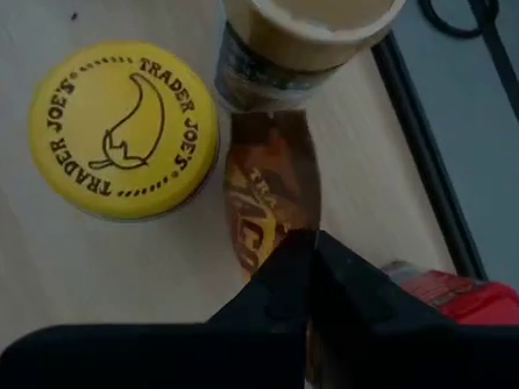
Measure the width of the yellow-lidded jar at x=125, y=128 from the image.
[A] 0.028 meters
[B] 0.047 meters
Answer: [B] 0.047 meters
